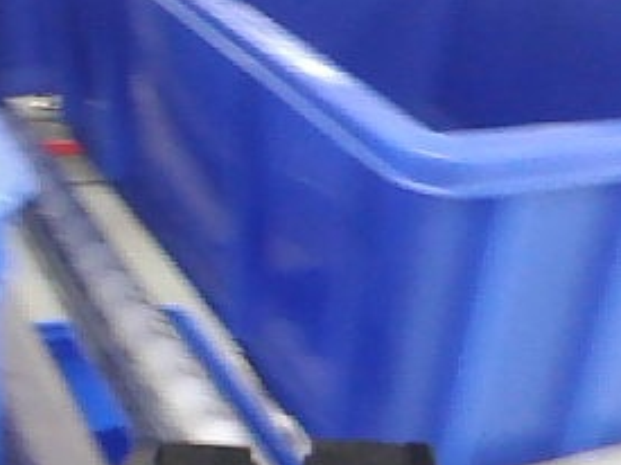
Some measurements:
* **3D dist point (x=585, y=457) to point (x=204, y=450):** 41 centimetres
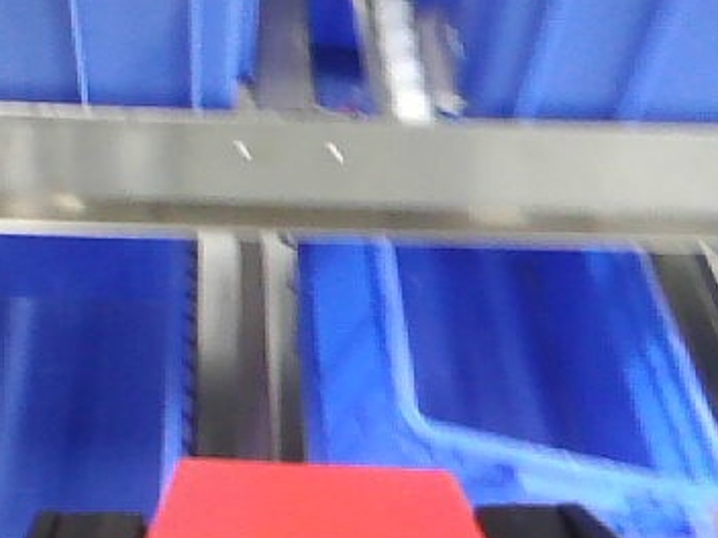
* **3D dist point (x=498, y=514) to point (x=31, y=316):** 117 centimetres
